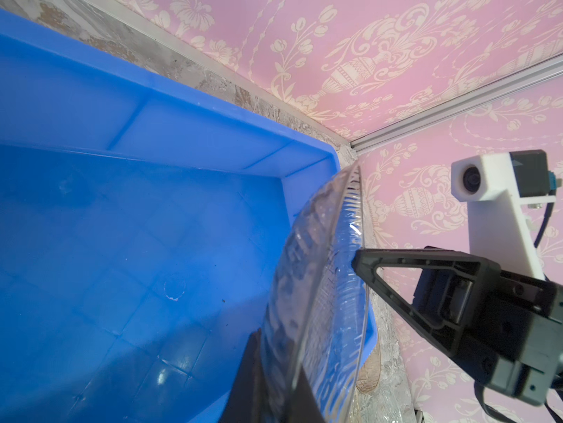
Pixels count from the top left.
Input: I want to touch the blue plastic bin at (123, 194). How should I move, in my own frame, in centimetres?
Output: 12.1 to the left / 0.9 up / 12.0 forward
